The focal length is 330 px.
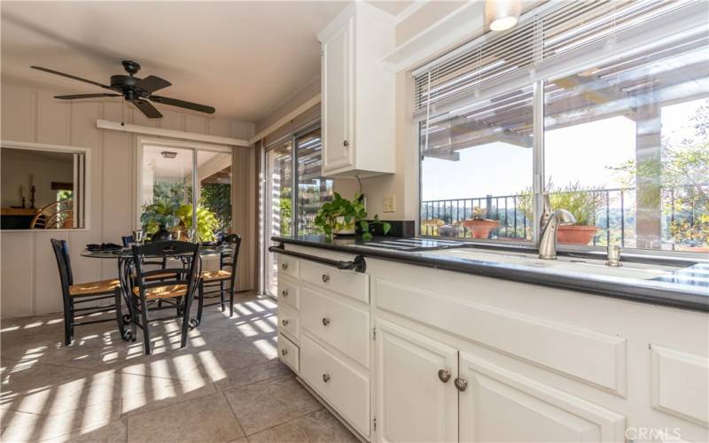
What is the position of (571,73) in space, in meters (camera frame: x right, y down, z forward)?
(0.96, -0.65, 1.46)

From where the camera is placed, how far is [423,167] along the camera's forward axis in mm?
2244

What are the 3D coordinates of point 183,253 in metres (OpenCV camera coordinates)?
(-1.44, 0.27, 2.79)

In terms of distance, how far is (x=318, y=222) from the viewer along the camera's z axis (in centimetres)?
236

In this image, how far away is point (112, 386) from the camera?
6.91 ft

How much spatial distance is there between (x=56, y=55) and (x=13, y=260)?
224 cm

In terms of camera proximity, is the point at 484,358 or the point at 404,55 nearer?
the point at 484,358

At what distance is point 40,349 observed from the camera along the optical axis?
8.82ft

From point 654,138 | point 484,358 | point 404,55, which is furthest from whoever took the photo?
point 404,55

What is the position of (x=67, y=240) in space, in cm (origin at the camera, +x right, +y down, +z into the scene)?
(-323, 21, 373)

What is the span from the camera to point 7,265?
11.5 feet

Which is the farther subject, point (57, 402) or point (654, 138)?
point (57, 402)

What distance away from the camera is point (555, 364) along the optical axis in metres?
0.83

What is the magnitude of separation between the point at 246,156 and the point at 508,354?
4.63 m

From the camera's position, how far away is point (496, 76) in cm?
174

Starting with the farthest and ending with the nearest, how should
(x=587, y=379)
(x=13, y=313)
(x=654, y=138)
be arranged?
1. (x=13, y=313)
2. (x=654, y=138)
3. (x=587, y=379)

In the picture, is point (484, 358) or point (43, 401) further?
point (43, 401)

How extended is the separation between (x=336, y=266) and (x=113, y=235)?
3719mm

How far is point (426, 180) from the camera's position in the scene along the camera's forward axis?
222cm

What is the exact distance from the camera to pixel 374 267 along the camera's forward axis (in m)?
1.44

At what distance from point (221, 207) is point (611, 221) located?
4.49 meters

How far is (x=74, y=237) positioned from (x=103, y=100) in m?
1.61

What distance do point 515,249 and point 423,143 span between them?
98cm
